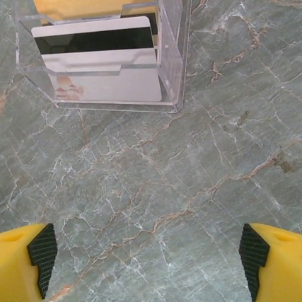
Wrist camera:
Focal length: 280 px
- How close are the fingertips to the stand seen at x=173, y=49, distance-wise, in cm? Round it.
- 12 cm.
